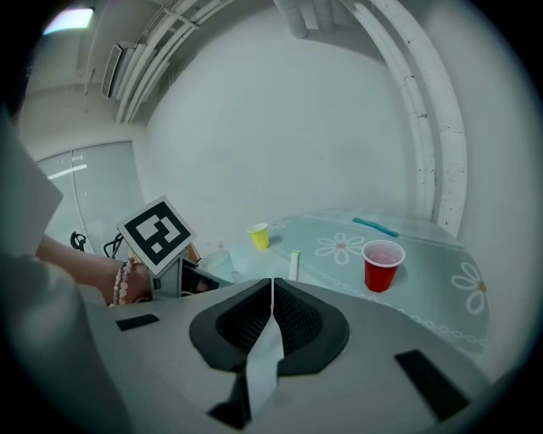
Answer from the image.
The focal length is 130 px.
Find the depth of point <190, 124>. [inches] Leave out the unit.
40.5
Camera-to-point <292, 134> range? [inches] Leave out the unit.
29.3
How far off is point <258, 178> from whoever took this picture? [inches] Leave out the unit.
37.3
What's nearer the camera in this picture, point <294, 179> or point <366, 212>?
point <366, 212>
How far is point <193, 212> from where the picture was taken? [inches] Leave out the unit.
56.0
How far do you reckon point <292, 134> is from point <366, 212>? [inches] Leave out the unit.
25.2
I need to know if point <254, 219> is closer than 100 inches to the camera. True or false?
true
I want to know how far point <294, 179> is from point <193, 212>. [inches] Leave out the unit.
50.3
